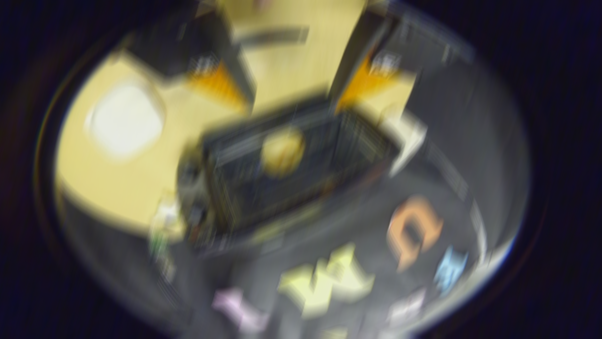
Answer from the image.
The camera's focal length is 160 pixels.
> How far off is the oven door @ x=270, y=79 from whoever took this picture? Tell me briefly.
The oven door @ x=270, y=79 appears at a camera distance of 22.4cm.
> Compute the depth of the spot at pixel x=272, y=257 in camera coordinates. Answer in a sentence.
The range from the camera to the spot at pixel x=272, y=257 is 55.2cm.
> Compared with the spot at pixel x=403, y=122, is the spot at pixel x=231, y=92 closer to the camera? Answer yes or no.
Yes.
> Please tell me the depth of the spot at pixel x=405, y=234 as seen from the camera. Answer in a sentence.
The camera sees the spot at pixel x=405, y=234 at a depth of 55.5cm.
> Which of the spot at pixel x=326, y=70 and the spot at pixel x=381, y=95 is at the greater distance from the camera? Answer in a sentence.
Checking the spot at pixel x=326, y=70 against the spot at pixel x=381, y=95, the farther from the camera turns out to be the spot at pixel x=381, y=95.
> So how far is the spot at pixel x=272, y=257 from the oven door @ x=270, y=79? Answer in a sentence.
In the real scene, the spot at pixel x=272, y=257 and the oven door @ x=270, y=79 are separated by 67.4cm, point to point.
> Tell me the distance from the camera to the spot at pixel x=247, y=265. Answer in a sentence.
Along the camera's viewing axis, the spot at pixel x=247, y=265 is 52.7cm out.
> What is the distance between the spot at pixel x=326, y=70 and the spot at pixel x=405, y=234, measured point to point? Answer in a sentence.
Between the spot at pixel x=326, y=70 and the spot at pixel x=405, y=234, the distance is 77.4cm.
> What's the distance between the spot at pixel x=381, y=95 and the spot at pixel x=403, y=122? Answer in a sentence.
Measured point to point, the spot at pixel x=381, y=95 and the spot at pixel x=403, y=122 are 13.7cm apart.
